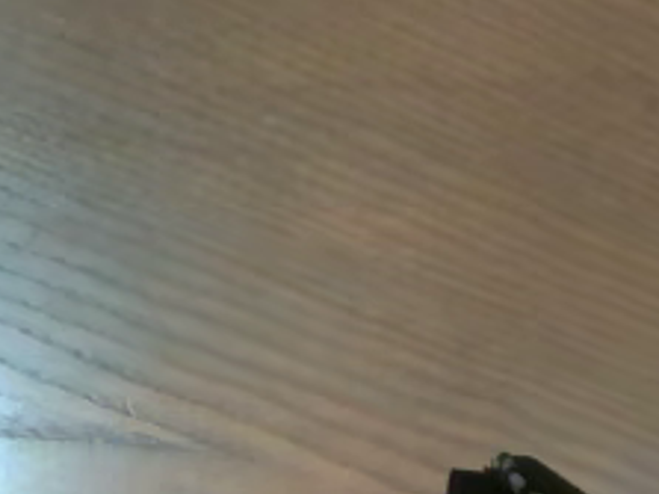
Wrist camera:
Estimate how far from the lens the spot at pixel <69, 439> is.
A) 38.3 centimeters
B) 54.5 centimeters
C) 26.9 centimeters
C
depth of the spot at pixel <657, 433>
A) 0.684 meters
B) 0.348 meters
B
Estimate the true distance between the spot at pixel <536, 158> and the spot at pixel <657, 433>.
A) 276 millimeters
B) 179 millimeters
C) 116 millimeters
C
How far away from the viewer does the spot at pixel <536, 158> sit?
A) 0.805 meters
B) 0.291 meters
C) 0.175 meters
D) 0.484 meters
B
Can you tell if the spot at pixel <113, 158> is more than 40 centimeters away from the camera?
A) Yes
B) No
B
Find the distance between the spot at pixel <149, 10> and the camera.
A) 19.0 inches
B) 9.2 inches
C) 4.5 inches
B
